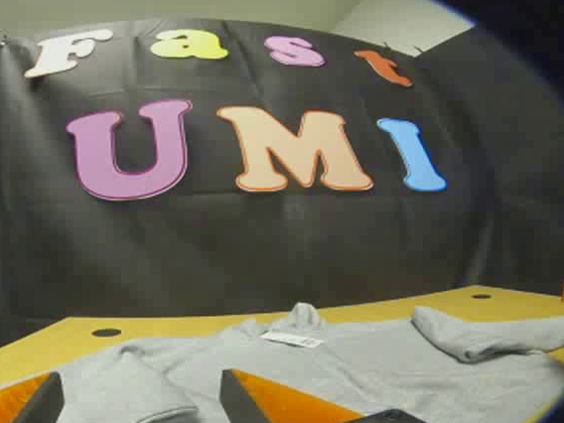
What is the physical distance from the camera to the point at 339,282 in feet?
2.321

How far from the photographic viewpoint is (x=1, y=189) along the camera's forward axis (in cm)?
53.4

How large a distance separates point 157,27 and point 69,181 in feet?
1.960

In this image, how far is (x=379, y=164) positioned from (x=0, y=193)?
3.094 ft

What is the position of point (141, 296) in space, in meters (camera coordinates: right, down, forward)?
(-0.290, 0.204, 0.596)

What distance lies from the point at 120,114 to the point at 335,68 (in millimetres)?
640

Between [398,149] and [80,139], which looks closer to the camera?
[80,139]

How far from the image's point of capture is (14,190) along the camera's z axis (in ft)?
1.760

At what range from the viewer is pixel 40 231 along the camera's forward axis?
546mm

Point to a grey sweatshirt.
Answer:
(362, 369)

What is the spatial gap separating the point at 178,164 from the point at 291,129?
30.2 centimetres

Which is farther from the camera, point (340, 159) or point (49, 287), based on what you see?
point (340, 159)

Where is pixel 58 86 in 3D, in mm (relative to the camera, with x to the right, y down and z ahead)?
(-513, -397, 610)

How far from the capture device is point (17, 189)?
53.7 cm

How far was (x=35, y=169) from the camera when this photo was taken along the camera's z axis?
1.819 ft

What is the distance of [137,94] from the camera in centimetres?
67.5

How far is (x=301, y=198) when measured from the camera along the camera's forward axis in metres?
0.731

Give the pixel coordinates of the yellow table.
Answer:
[7, 364]
